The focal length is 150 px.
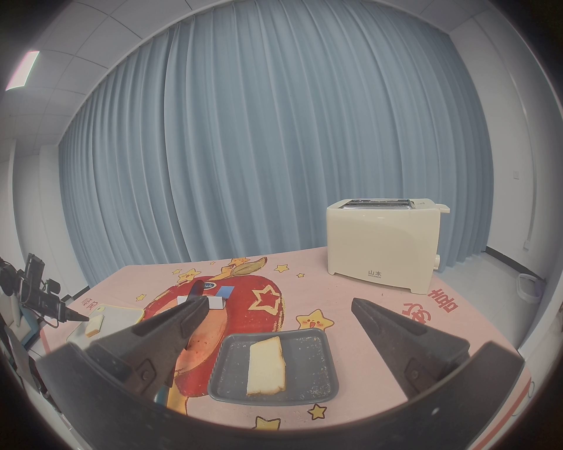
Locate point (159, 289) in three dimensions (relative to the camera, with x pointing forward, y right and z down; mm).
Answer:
(370, -372, 198)

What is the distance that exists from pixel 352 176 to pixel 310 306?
0.879 meters

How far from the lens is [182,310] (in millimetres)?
68

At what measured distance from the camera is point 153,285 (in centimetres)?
39.5

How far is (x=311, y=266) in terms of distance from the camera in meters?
0.402

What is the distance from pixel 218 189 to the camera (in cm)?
98.6

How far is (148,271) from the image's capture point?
0.501 meters

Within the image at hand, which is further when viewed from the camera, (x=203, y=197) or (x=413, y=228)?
(x=203, y=197)

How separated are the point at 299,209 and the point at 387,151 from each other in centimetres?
72.7

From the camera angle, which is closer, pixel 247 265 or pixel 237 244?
pixel 247 265

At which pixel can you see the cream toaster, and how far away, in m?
(384, 243), 0.241 m

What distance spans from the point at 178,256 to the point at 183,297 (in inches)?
40.20

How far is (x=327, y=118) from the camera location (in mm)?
807

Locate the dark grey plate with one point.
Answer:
(313,369)

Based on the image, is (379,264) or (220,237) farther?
(220,237)

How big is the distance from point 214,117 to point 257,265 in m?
0.971

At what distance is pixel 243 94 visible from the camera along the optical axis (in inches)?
30.19

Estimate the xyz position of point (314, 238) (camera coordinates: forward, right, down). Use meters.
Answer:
(1.010, 0.226, 0.089)

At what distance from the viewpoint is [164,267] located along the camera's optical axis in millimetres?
521
